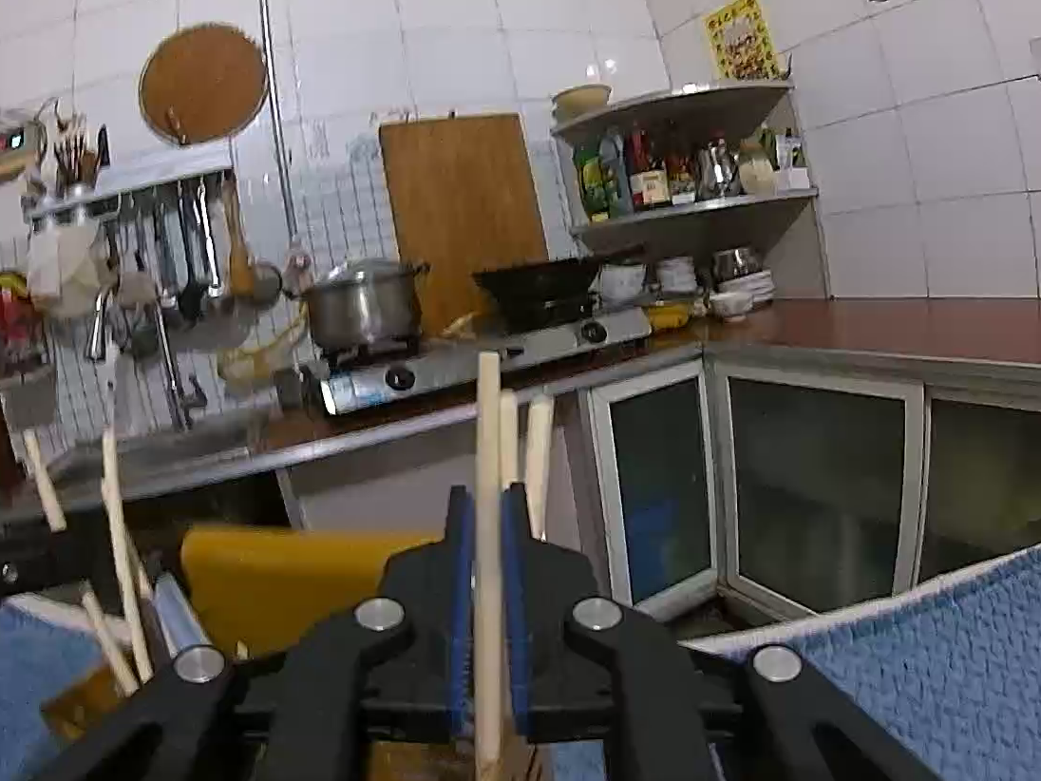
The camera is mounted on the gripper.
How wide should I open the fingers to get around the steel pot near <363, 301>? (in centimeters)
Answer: 23.2 centimeters
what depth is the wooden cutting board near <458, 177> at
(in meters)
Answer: 1.603 meters
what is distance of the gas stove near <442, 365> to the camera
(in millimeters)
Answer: 1103 millimeters
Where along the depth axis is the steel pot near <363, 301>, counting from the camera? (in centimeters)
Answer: 116.0 centimeters
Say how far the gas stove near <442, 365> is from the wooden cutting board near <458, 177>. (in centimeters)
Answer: 71.8 centimeters
